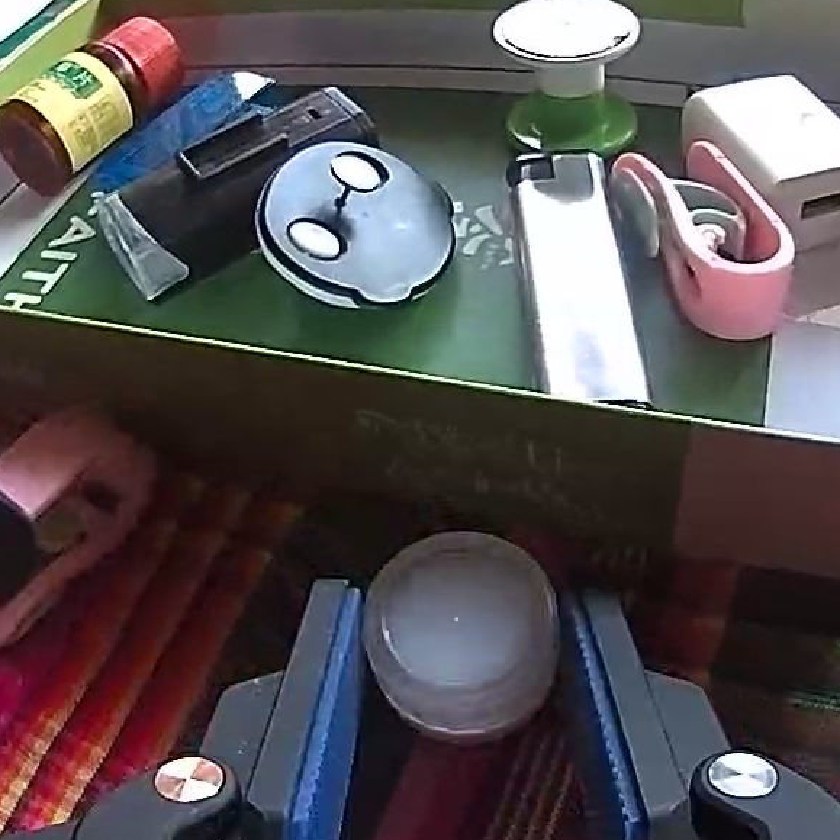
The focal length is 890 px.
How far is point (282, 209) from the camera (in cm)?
17.7
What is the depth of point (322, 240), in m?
0.18
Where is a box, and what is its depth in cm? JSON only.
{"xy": [801, 453], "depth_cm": 11.4}
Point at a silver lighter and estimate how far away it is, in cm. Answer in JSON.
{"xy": [575, 283], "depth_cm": 17.1}
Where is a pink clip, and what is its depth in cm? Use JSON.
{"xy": [729, 270], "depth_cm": 15.9}
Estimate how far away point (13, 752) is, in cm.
13.3
